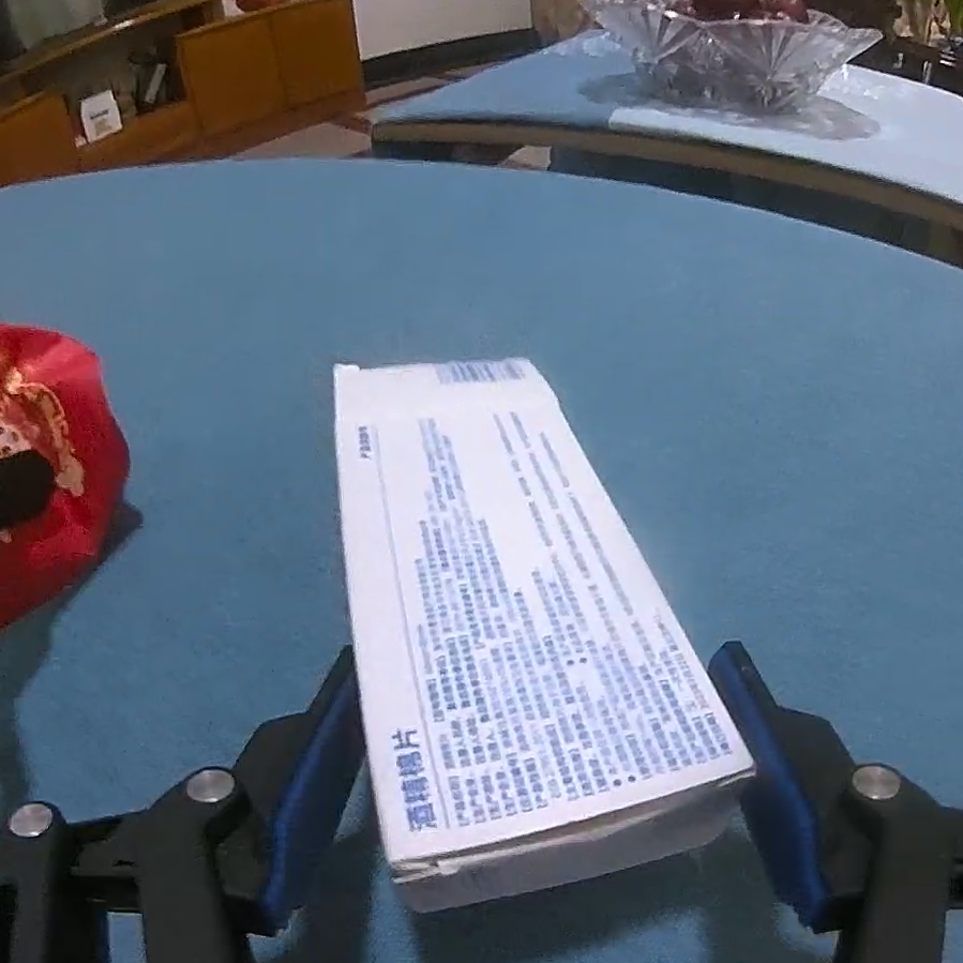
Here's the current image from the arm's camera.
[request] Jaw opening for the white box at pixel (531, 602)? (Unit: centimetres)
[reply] 5.2 centimetres
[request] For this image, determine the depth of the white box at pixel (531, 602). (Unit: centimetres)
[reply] 10.9 centimetres
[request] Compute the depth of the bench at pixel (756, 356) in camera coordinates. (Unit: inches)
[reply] 8.8 inches
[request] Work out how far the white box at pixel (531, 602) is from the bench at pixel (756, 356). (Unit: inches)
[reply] 6.0 inches
